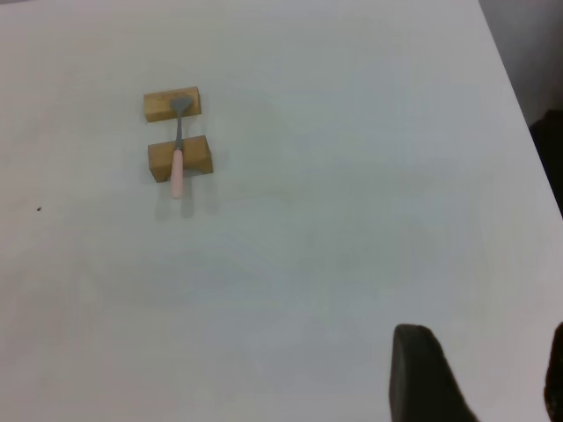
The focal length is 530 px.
Between the spot at pixel column 105, row 25 and the spot at pixel column 54, row 390, the one lying at greater depth is the spot at pixel column 105, row 25.
From the lens, the spoon @ column 178, row 150 is about 0.54 metres away.
Measured from the camera, the closer of the spot at pixel column 461, row 379 and the spot at pixel column 233, row 148 is the spot at pixel column 461, row 379.
The Euclidean distance from the spot at pixel column 461, row 379 to the spoon @ column 178, row 150 measures 0.34 metres.
From where the picture was taken, the spot at pixel column 135, row 380 is about 0.48 metres away.
The distance from the camera to the spot at pixel column 289, row 387 comes out to 0.47 metres.
Going straight from the spot at pixel column 135, row 380 to the spot at pixel column 105, row 25 covers 0.46 metres.
Along the camera's viewing axis, the spot at pixel column 39, row 301 is 0.52 metres out.
